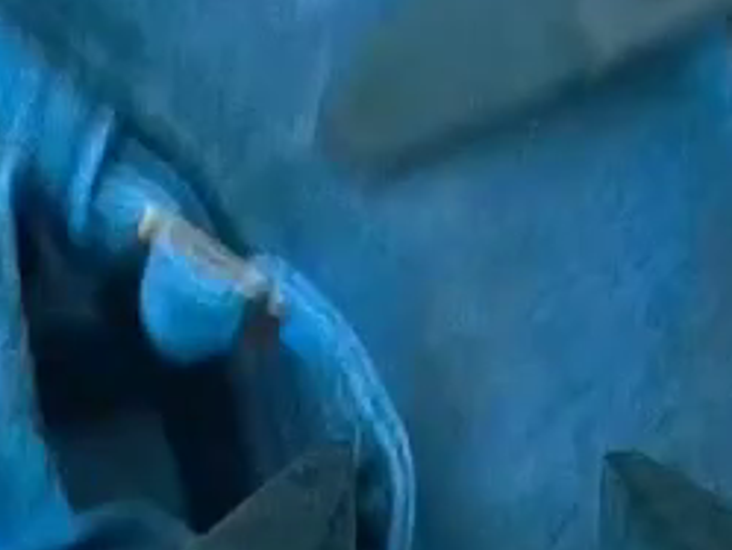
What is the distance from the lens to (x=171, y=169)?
14.4 centimetres

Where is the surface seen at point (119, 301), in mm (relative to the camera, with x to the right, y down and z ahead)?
(-36, 4, 141)

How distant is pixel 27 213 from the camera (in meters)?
0.135

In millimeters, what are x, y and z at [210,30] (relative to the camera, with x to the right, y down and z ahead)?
(-24, -38, 152)

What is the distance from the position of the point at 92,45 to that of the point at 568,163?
0.076m

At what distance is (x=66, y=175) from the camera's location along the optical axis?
0.440 feet

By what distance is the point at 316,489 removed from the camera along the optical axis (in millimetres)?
91

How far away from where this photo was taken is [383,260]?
0.147 m

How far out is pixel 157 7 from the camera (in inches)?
5.98

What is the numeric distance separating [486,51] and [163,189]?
0.051 m

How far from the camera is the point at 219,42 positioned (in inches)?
5.97

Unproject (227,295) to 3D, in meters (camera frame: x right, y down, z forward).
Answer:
(-0.019, 0.003, 0.134)

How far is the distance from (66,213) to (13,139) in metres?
0.012

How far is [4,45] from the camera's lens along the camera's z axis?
0.437 ft

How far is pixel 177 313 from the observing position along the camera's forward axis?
0.446 ft
